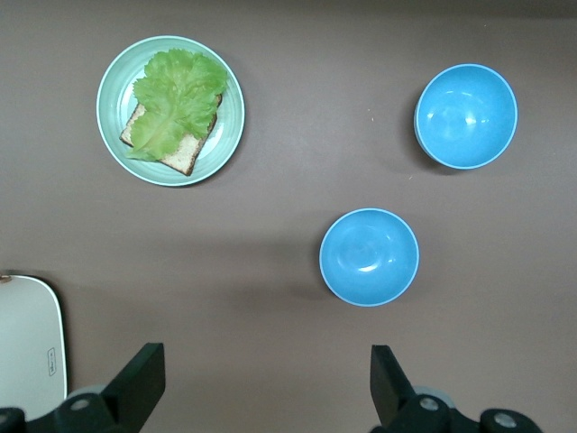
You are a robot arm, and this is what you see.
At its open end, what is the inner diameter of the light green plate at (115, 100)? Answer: 0.192 m
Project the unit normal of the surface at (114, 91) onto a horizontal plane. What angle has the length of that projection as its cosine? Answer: 61 degrees
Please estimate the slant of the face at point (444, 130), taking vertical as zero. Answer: 87 degrees
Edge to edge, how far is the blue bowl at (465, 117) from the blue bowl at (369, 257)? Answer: 0.095 m
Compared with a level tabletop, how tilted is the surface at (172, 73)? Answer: 7 degrees
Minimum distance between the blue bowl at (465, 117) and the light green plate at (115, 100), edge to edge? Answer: 0.228 m
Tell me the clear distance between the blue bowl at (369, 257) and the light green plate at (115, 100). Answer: 0.171 m
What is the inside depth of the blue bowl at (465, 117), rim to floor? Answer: 0.043 m
